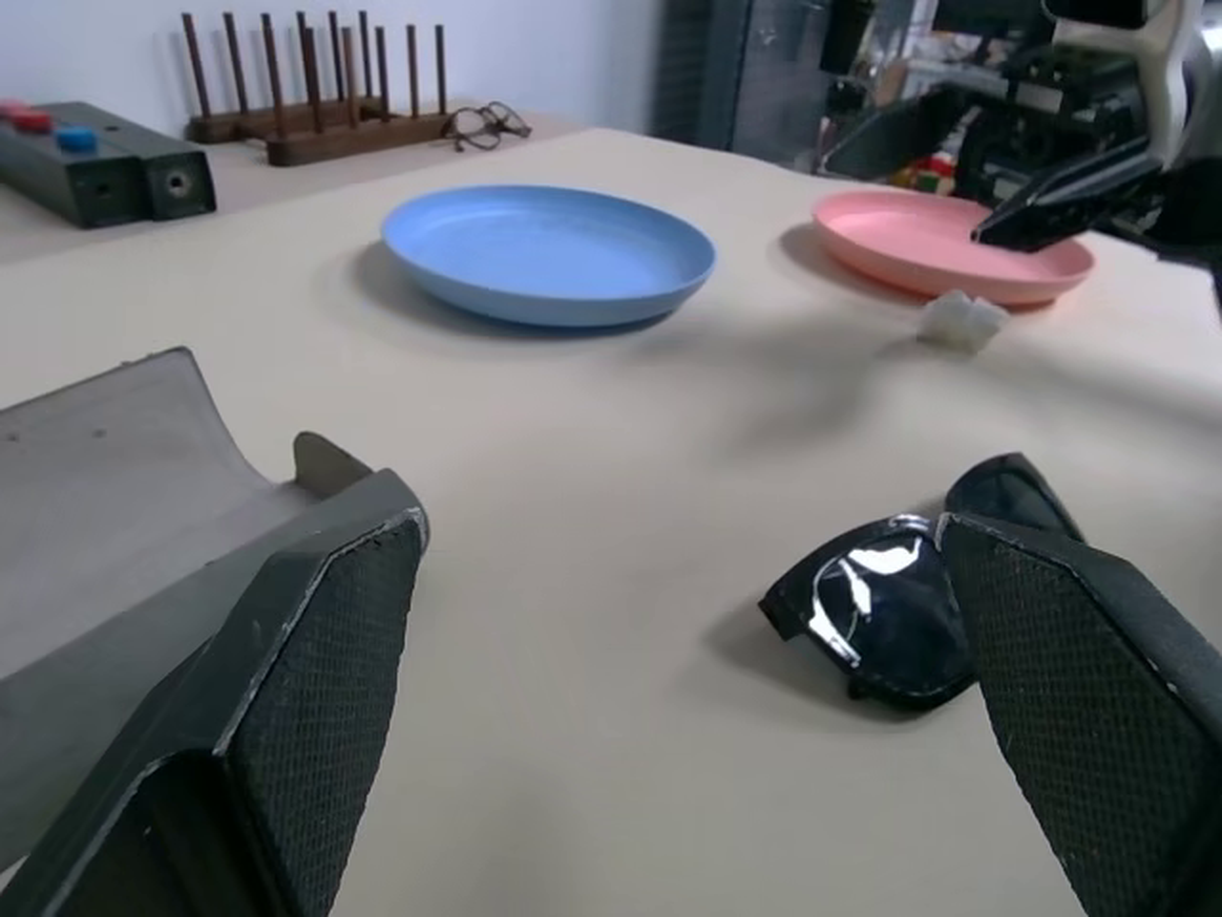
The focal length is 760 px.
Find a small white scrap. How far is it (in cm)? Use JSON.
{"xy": [961, 323], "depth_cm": 40.2}
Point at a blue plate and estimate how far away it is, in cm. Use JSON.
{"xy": [510, 253], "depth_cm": 45.3}
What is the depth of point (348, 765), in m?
0.074
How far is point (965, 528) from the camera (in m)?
0.097
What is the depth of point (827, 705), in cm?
19.8
